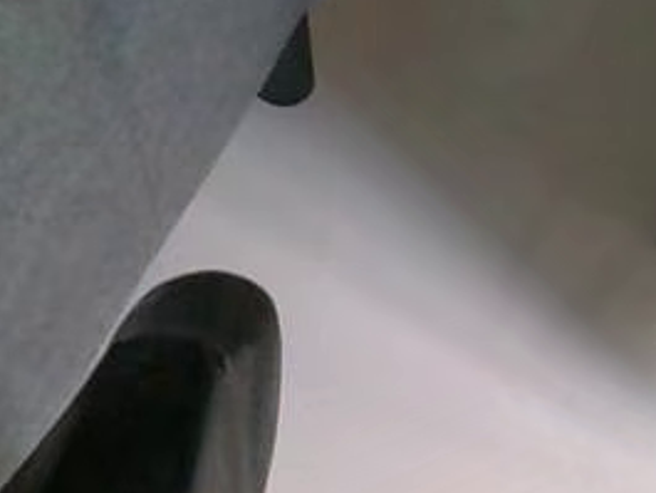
### Of the spot at pixel [253, 328] and the spot at pixel [55, 229], which one is farther from the camera? Use a full sentence.
Of the spot at pixel [55, 229] and the spot at pixel [253, 328], the more distant from the viewpoint is the spot at pixel [55, 229].

### Of the spot at pixel [68, 434] and the spot at pixel [533, 303], which one is farther from the camera? Use a full sentence.
Of the spot at pixel [533, 303] and the spot at pixel [68, 434], the more distant from the viewpoint is the spot at pixel [533, 303].

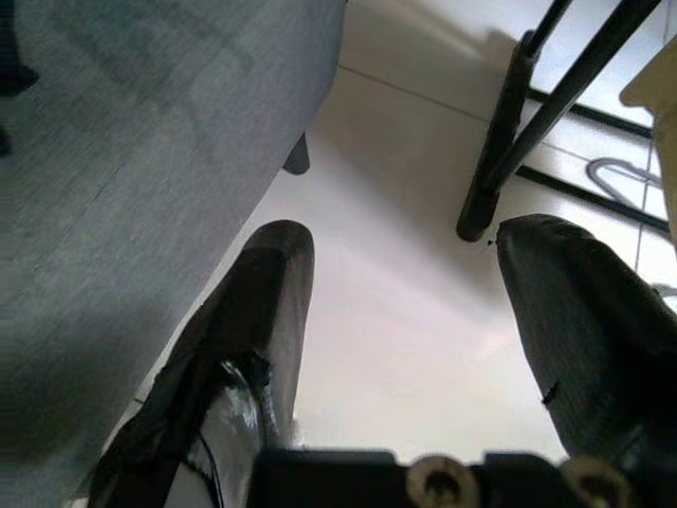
### Of the spot at pixel [48, 274] and the spot at pixel [642, 262], which one is farther from the camera? Use a full sentence.
Of the spot at pixel [642, 262] and the spot at pixel [48, 274], the more distant from the viewpoint is the spot at pixel [642, 262].

### Of the spot at pixel [168, 91] and the spot at pixel [379, 345], which one is farther from the camera? Use a full sentence.
Of the spot at pixel [379, 345] and the spot at pixel [168, 91], the more distant from the viewpoint is the spot at pixel [379, 345].

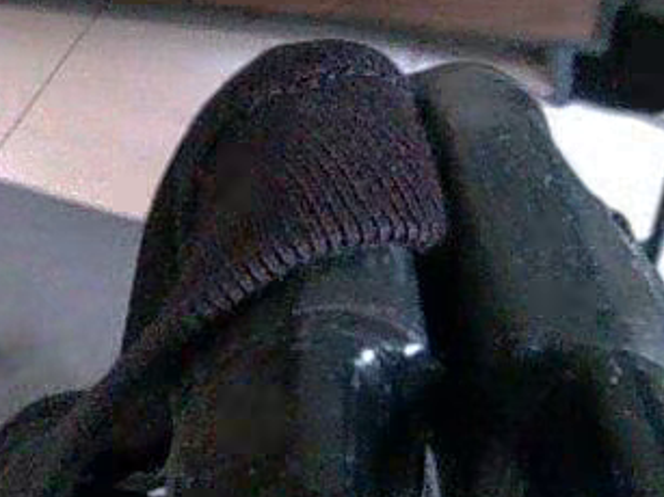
### Of the spot at pixel [344, 91] and the spot at pixel [574, 11], which one is farther from the camera? Use a full sentence.
Of the spot at pixel [574, 11] and the spot at pixel [344, 91], the more distant from the viewpoint is the spot at pixel [574, 11].

### Of the spot at pixel [440, 189] and the spot at pixel [9, 243], which one is farther from the camera? Use a full sentence.
Of the spot at pixel [9, 243] and the spot at pixel [440, 189], the more distant from the viewpoint is the spot at pixel [9, 243].

